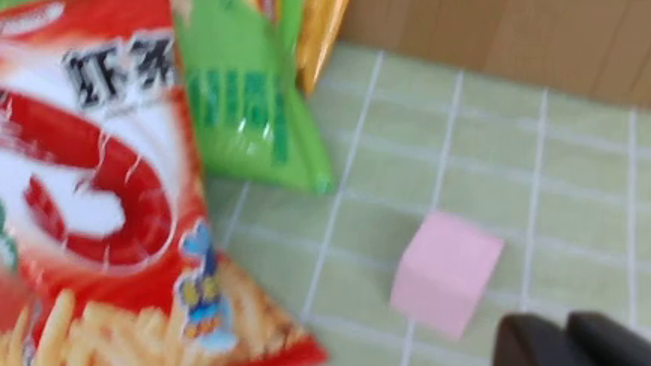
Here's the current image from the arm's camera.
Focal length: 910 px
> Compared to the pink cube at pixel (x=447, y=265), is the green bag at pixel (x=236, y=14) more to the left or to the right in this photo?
Left
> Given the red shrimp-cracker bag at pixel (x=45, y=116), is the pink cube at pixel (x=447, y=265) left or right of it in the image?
Right
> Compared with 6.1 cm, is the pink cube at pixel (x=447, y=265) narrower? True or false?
True
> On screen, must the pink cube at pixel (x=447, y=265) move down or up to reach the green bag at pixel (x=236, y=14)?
Up
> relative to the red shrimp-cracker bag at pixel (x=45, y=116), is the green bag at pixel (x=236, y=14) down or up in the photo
Up
